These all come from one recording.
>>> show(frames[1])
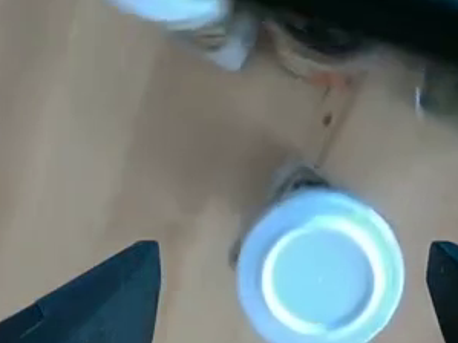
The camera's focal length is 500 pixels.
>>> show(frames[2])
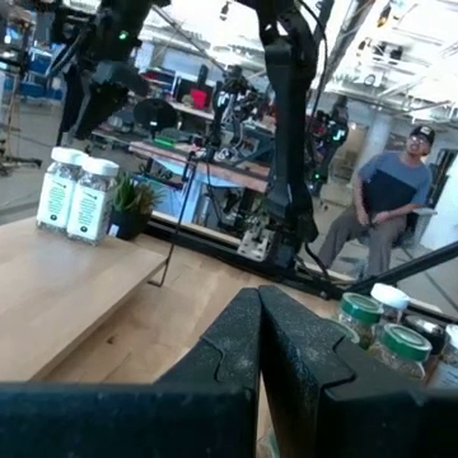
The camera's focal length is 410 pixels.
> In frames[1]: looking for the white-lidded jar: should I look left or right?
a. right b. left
a. right
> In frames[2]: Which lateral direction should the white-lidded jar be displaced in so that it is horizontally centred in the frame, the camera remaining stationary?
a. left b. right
b. right
